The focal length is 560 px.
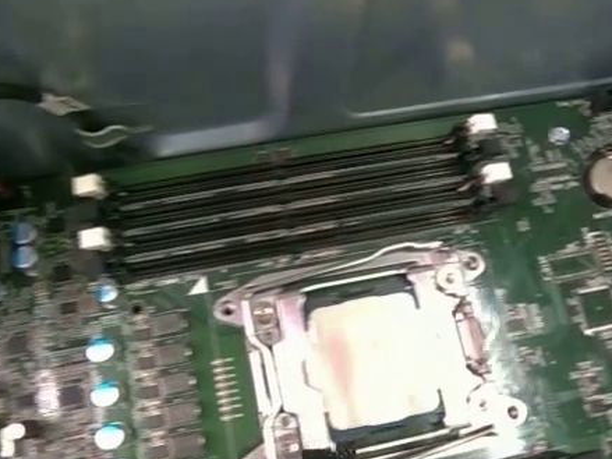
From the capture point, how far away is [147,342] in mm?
194

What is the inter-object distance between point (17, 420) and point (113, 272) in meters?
0.060

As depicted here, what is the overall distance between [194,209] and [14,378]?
0.086 meters

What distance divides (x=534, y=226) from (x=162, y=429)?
0.160 metres

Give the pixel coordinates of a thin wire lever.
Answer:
(378, 254)

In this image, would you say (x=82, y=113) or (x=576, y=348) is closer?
(x=82, y=113)

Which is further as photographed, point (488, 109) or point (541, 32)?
point (488, 109)

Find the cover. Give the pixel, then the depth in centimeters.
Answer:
(466, 335), 19.9 centimeters

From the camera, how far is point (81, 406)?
0.187 m

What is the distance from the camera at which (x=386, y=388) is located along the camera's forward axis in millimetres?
189

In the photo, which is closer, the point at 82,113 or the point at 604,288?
the point at 82,113

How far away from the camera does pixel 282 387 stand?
18.9cm

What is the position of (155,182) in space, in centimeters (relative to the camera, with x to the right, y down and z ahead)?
(-5.7, -1.8, 21.0)

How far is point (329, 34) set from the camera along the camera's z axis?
169mm

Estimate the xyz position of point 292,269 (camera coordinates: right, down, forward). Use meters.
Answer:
(-0.005, 0.015, 0.206)

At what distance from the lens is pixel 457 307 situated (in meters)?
0.202

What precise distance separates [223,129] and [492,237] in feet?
0.370

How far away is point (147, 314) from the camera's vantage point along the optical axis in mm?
198

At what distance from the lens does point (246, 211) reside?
211 millimetres

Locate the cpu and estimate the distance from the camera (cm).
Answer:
(375, 363), 19.1 cm
